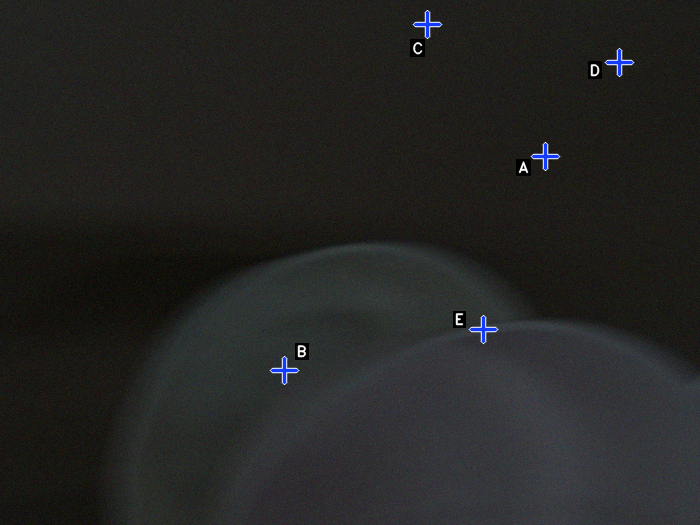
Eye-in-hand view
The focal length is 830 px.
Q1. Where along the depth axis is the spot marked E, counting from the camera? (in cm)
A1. 15.2 centimetres

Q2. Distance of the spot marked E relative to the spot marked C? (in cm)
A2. 11.7 centimetres

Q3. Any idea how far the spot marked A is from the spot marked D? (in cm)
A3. 3.7 centimetres

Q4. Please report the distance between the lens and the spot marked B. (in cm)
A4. 23.9 centimetres

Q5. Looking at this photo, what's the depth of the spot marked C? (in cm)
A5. 23.9 centimetres

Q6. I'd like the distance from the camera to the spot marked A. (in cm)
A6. 26.3 centimetres

